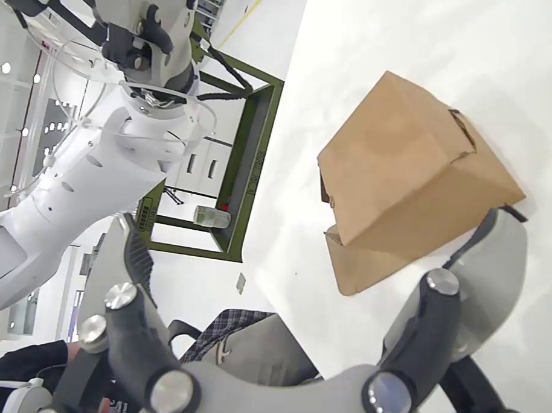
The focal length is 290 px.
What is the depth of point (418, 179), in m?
0.142
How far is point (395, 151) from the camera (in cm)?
15.8
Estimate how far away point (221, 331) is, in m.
0.738
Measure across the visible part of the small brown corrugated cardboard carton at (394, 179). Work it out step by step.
Real size ≈ 11.4 cm
Edges: (354, 111), (435, 249)
Size in pixels = √((435 - 354)² + (249 - 111)²) = 160 px
